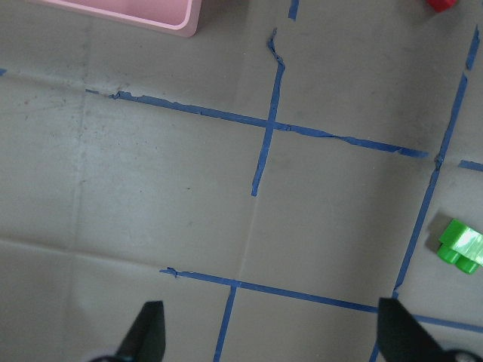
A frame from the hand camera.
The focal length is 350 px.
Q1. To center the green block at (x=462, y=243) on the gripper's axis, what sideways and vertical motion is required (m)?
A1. Right by 0.28 m; down by 0.06 m

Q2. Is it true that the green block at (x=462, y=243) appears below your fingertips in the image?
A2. No

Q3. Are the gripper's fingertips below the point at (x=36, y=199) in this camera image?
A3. Yes

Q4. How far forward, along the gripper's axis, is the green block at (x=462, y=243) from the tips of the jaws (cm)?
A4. About 31 cm

